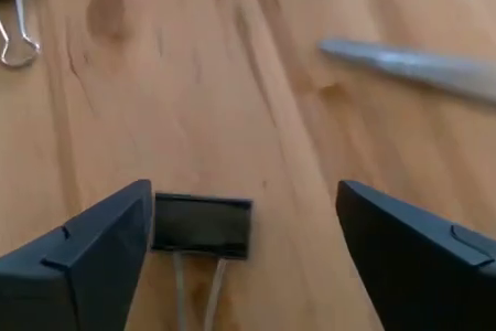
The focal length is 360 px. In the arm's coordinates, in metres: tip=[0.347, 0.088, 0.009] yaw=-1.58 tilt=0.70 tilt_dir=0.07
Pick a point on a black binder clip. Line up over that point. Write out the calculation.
Black binder clip: pixel (203, 223)
Where the gripper would land: (249, 202)
Error right in the picture ≈ -0.016 m
Error up in the picture ≈ -0.007 m
Picture right, in the arm's axes = (cos(yaw), sin(yaw)) = (cos(-1.58), sin(-1.58)) = (-0.009, -1.000)
Picture up, in the arm's axes = (-sin(yaw), cos(yaw)) = (1.000, -0.009)
Move = error right × picture right + error up × picture up = -0.016 × (-0.009, -1.000) + (-0.007) × (1.000, -0.009) = (-0.007, 0.016) m
Target = tip + move = (0.347, 0.088) + (-0.007, 0.016) = (0.340, 0.104) m
Distance to move = √((-0.007)² + 0.016²) = 0.017 m
Lined up before moving (within 0.02 m)? 0.017 < 0.02, so yes
